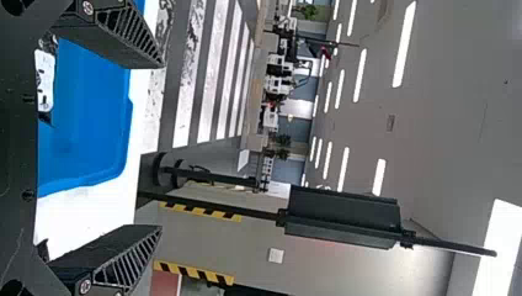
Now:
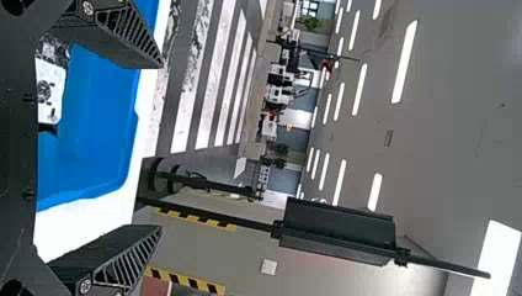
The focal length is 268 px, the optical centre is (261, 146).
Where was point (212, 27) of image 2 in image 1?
[207, 19]
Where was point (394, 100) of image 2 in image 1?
[395, 84]
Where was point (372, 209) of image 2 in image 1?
[377, 194]
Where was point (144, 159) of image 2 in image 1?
[146, 155]
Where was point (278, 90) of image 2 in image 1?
[278, 81]
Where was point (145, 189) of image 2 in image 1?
[150, 184]
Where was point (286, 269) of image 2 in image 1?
[293, 257]
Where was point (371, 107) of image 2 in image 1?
[372, 93]
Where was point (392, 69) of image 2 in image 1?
[392, 53]
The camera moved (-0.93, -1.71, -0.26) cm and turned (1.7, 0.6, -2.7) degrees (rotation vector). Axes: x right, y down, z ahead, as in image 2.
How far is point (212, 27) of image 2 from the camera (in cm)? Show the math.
Same point in image 1: (207, 19)
Lens distortion: small
Corrected for the turn = (207, 19) rotated by (-1.7, -0.6, 2.7) degrees = (211, 26)
Shift in x = 211 − 212 = -1 px, too small to triangulate
Depth ≈ 303.8 cm
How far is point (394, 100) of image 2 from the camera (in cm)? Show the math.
Same point in image 1: (395, 84)
Lens distortion: small
Corrected for the turn = (395, 84) rotated by (-1.7, -0.6, 2.7) degrees = (393, 99)
Shift in x = 393 − 394 = -1 px, too small to triangulate
Depth ≈ 422.8 cm
